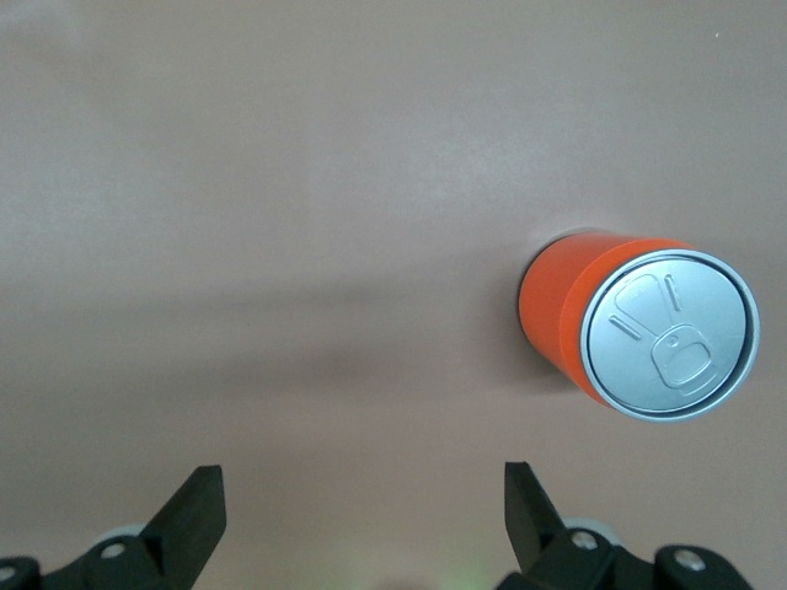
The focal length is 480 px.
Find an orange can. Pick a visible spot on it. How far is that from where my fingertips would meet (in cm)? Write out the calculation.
Where the fingertips would meet: pixel (365, 470), depth ~ 16.4 cm
Orange can: pixel (648, 322), depth ~ 43.7 cm
Forward = object depth - fingertip depth = 43.7 - 16.4 = 27.3 cm
Right of the fingertips ~ 24.3 cm
Down from the fingertips ~ -3.6 cm
Straight-line distance = sqrt(forward**2 + right**2 + down**2) = sqrt(27.3**2 + 24.3**2 + (-3.6)**2) = 36.7 cm
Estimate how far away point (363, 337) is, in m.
0.648
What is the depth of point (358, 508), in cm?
68.9
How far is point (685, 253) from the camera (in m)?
0.427
